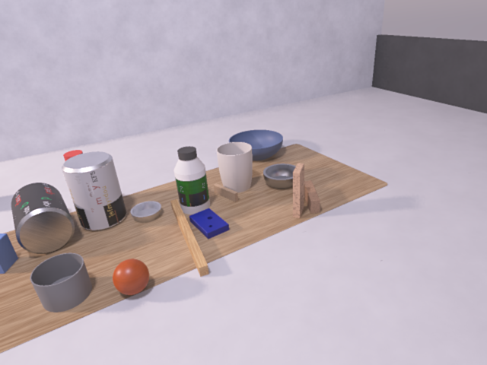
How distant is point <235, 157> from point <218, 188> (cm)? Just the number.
7.0

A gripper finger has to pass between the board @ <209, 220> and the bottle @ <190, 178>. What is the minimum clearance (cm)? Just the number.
1.0

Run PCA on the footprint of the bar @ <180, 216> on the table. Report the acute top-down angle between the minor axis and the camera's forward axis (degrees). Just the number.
69

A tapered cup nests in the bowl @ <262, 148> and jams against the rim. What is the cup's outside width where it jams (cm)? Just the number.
11.6

